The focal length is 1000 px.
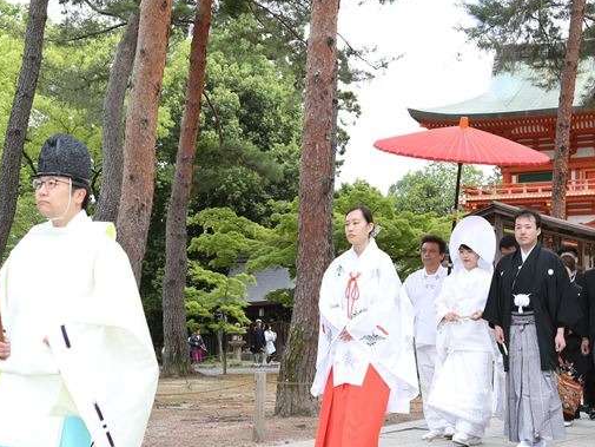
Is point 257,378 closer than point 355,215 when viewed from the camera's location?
No

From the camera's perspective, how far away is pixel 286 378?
10.0 m

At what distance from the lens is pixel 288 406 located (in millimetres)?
9940

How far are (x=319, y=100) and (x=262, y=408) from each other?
137 inches

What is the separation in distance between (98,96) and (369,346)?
1607 centimetres

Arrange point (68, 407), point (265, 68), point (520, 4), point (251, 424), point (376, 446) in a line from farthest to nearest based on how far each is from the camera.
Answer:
1. point (265, 68)
2. point (520, 4)
3. point (251, 424)
4. point (376, 446)
5. point (68, 407)

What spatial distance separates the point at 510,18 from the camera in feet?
55.0

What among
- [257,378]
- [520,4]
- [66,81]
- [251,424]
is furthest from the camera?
[66,81]

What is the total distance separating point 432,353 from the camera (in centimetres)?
947

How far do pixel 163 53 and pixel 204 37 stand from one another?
238 inches

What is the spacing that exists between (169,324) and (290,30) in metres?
5.69

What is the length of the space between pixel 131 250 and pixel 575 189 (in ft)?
71.4

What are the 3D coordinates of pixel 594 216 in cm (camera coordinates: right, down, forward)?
(956, -24, 3174)

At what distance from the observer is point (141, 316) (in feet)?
13.6

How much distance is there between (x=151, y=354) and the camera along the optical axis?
13.7 feet

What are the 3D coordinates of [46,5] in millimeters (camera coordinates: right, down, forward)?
(-3399, -2951, 13923)

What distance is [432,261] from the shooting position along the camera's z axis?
359 inches

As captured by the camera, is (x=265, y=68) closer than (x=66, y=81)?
No

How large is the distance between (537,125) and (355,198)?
15.7 meters

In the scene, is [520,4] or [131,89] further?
[520,4]

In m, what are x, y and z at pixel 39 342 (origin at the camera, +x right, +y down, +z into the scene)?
(-1.04, 0.48, 4.07)

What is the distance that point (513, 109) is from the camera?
3196 cm

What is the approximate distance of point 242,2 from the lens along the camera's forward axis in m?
17.2
